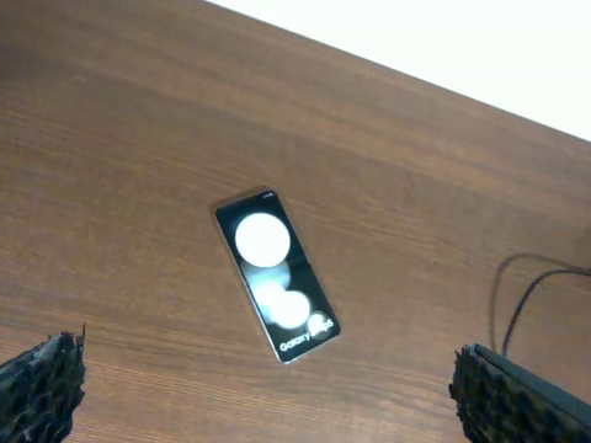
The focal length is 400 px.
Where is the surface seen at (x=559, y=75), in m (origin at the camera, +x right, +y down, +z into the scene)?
(0.333, -0.184, 0.517)

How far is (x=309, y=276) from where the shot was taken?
410mm

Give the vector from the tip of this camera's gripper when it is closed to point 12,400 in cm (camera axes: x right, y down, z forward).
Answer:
(-4.5, -0.2, -2.7)

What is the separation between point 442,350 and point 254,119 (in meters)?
0.327

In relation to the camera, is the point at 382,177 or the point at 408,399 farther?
the point at 382,177

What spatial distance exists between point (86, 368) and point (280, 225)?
220 mm

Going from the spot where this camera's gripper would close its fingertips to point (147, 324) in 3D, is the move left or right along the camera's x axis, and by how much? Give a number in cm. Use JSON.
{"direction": "left", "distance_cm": 12.9}

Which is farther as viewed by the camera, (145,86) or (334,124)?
(334,124)

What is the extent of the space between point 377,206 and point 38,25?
0.425 meters

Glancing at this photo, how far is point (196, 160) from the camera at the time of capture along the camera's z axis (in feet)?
1.383

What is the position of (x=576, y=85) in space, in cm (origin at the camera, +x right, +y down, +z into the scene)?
(36.2, -17.5, 52.7)

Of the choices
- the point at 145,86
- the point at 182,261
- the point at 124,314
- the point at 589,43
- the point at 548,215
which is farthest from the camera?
the point at 548,215

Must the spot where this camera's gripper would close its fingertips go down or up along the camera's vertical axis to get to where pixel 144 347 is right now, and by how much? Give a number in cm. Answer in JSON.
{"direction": "down", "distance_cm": 7.8}

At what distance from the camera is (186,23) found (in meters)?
0.474

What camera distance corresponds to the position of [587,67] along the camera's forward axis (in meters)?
0.497

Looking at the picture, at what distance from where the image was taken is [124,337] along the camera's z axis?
0.346 meters

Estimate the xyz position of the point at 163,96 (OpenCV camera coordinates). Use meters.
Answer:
(-0.146, -0.138, 0.434)

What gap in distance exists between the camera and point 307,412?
0.372 metres

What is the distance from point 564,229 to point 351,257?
0.316 metres

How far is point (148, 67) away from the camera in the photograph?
1.446 ft

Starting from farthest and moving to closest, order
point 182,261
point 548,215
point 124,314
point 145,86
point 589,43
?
point 548,215 → point 589,43 → point 145,86 → point 182,261 → point 124,314

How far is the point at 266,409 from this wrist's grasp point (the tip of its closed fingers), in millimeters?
301

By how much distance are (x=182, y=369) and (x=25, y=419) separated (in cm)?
30.0

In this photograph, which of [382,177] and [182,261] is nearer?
[182,261]

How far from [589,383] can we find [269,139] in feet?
1.528

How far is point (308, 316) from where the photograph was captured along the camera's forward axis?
1.295 feet

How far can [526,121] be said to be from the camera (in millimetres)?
592
